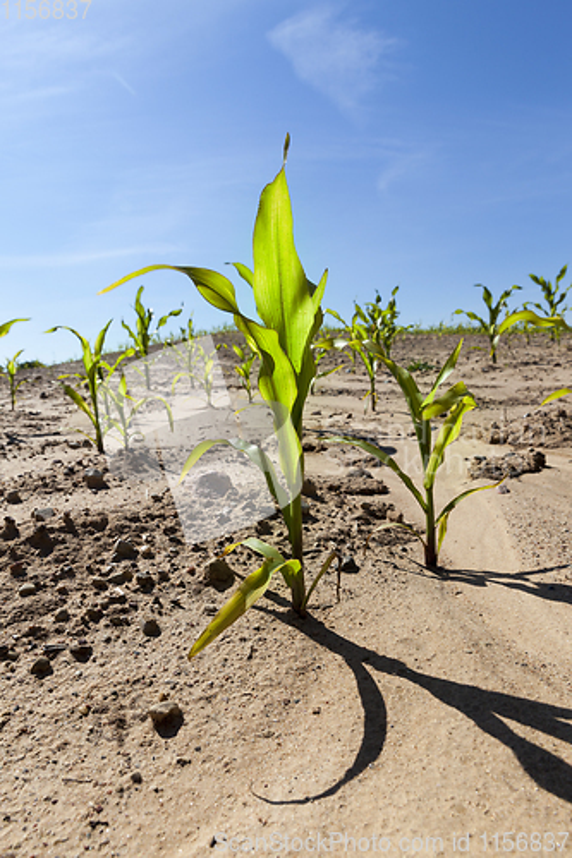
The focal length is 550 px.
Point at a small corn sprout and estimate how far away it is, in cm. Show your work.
Position in the image: (273, 383)
Edges: (217, 635), (289, 136)
Size in pixels = √((289 − 217)² + (635 − 136)²) = 504 px
True size ≈ 30.7 cm
Distance = focal length × true size ÷ size in pixels = 550 × 30.7 ÷ 504 = 33.5 cm
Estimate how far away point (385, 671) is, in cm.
33.9
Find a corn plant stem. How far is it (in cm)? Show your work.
Position in the image: (298, 555)
Edges: (296, 496), (299, 615)
Size in pixels = √((299 − 296)² + (615 − 496)²) = 119 px
True size ≈ 7.9 cm
Distance = focal length × true size ÷ size in pixels = 550 × 7.9 ÷ 119 = 36.5 cm
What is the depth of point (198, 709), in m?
0.319
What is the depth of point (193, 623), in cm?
38.1
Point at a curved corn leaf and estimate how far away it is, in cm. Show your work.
Position in the image: (243, 599)
Edges: (189, 654), (296, 560)
Size in pixels = √((296 − 189)² + (654 − 560)²) = 142 px
True size ≈ 7.1 cm
Distance = focal length × true size ÷ size in pixels = 550 × 7.1 ÷ 142 = 27.5 cm
